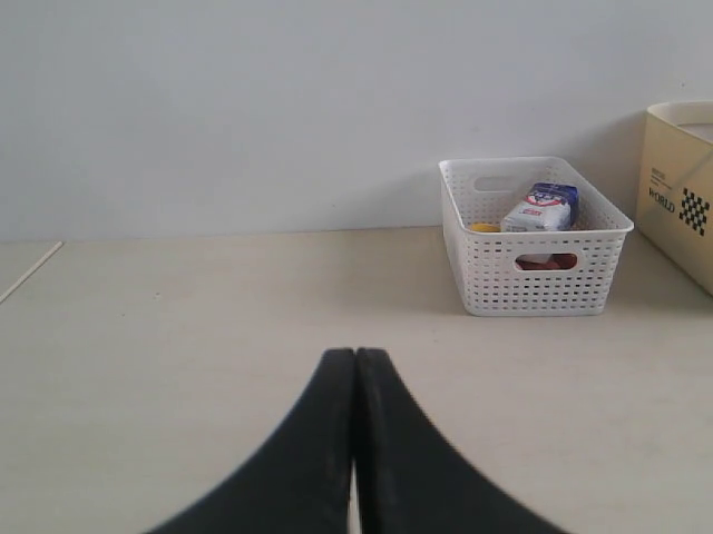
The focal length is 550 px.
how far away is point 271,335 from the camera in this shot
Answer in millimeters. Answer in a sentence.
I'd estimate 495 millimeters.

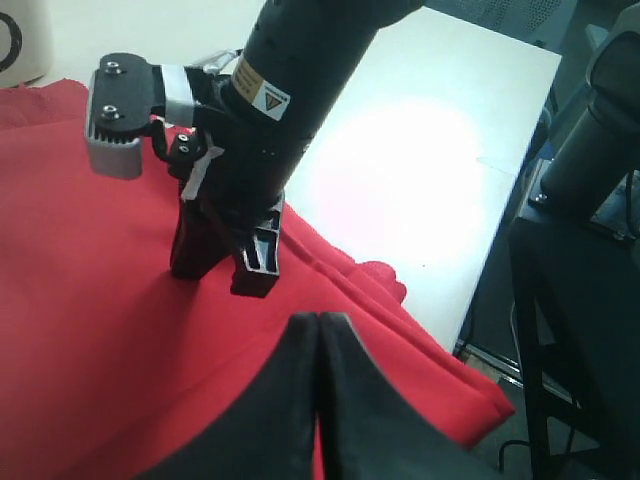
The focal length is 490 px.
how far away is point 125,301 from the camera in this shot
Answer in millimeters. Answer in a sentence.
I'd estimate 317 millimeters.

